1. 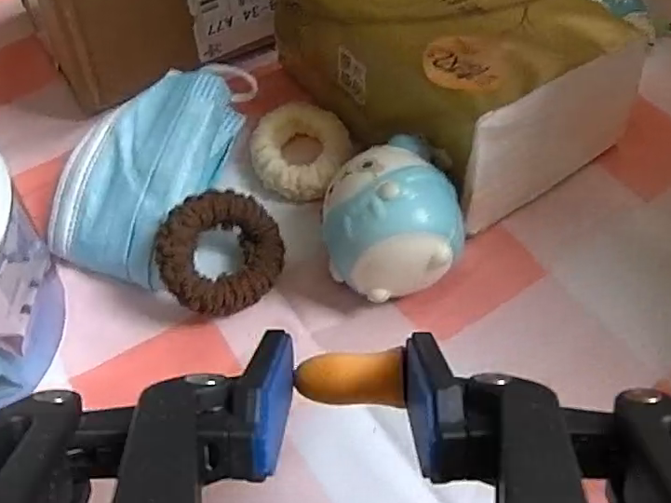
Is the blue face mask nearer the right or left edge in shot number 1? left
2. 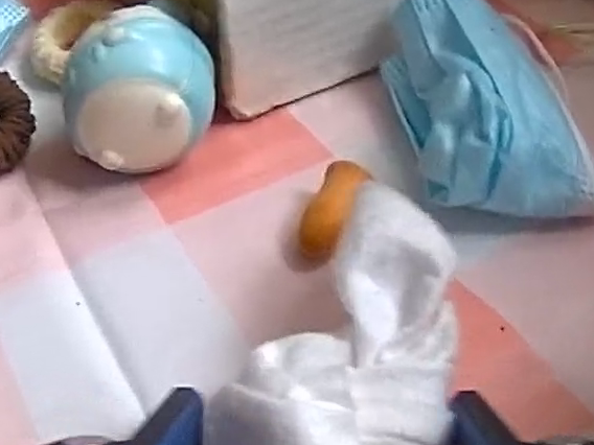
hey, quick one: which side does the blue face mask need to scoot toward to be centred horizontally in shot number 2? left
